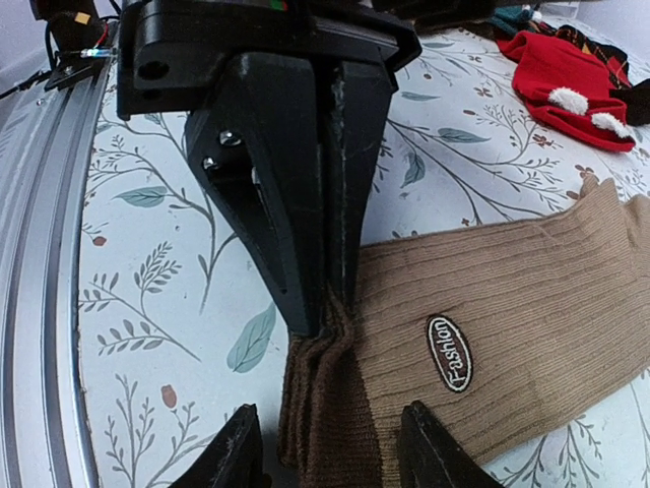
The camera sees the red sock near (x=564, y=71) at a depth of 8.0 inches.
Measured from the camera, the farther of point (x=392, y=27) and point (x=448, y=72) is point (x=448, y=72).
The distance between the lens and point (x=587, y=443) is 3.4 inches.
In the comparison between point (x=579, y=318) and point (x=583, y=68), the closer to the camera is point (x=579, y=318).
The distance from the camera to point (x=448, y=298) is 4.6 inches.
